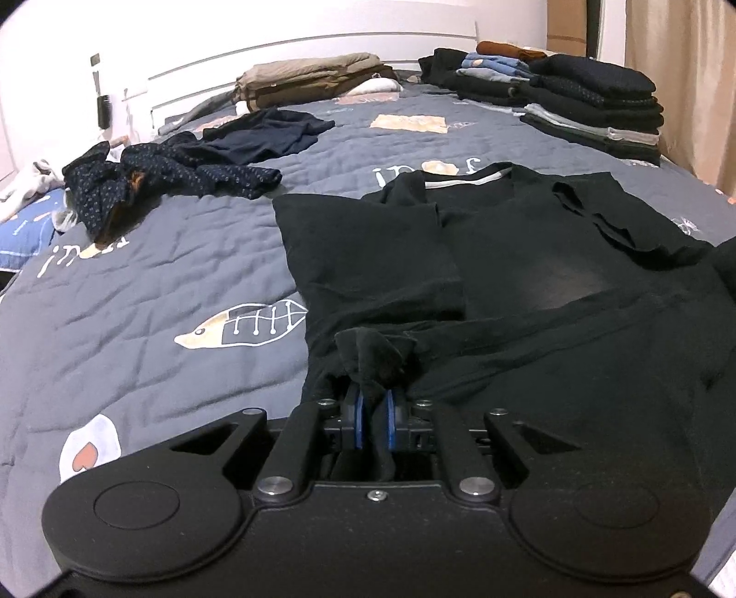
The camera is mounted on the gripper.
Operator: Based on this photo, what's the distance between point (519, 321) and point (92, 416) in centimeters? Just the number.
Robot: 32.5
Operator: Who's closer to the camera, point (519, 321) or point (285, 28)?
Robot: point (519, 321)
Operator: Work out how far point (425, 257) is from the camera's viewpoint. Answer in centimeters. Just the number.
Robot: 27.7
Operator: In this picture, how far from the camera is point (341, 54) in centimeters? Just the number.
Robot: 134.4
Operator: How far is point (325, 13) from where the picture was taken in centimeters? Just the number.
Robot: 120.5
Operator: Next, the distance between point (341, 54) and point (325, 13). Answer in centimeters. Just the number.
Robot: 24.7
